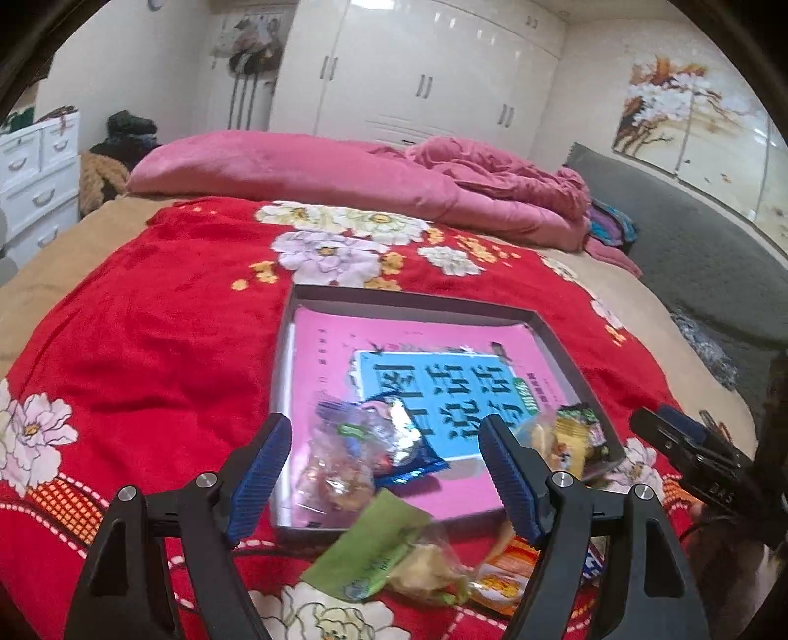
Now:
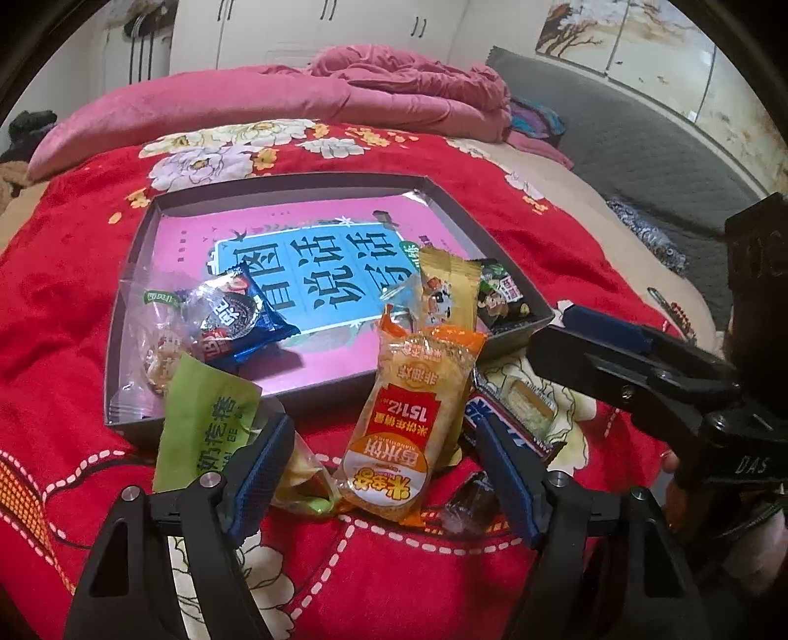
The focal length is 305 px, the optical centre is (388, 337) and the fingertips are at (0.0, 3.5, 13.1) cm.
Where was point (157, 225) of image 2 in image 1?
[294, 314]
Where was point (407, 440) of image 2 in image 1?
[528, 558]
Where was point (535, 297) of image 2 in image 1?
[614, 440]
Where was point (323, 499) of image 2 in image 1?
[450, 594]
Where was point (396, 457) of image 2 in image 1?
[517, 569]
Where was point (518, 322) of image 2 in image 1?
[599, 462]
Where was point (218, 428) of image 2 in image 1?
[394, 544]
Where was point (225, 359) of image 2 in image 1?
[384, 478]
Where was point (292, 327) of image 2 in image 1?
[442, 460]
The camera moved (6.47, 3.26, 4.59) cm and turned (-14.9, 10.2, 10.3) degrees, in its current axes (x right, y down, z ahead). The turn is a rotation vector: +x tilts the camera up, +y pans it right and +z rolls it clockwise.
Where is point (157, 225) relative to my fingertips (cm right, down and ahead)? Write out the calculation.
Match in image 1: (294, 314)
Lens distortion: too large to triangulate
Depth ≈ 20.6 cm
Right of the camera ≈ -21.2 cm
Down from the camera ≈ -10.4 cm
From the fingertips = (right, down, depth) − fingertips = (-21.2, -10.4, 20.6) − (0.0, 3.5, 13.1) = (-21.2, -13.9, 7.5) cm
Between the fingers? no
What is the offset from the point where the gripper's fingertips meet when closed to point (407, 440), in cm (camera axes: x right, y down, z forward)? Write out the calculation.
Match in image 1: (528, 558)
Lens distortion: too large to triangulate
Depth ≈ 12.2 cm
Right of the camera ≈ 0.8 cm
Down from the camera ≈ 4.3 cm
From the fingertips = (right, down, depth) − fingertips = (0.8, 4.3, 12.2) − (0.0, 3.5, 13.1) = (0.8, 0.8, -0.9) cm
Between the fingers? yes
